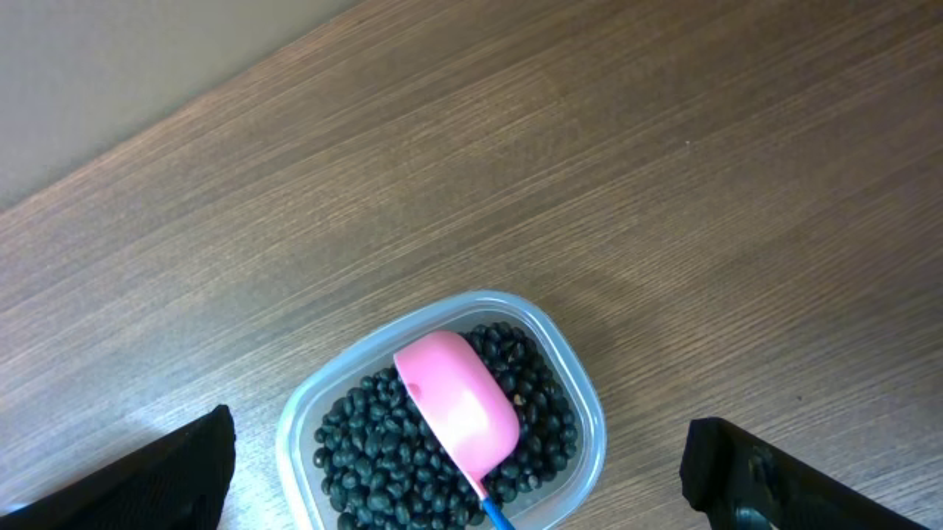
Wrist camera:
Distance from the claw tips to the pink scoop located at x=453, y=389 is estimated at 0.124 meters.
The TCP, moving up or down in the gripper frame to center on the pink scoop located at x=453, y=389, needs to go 0.071 meters down.
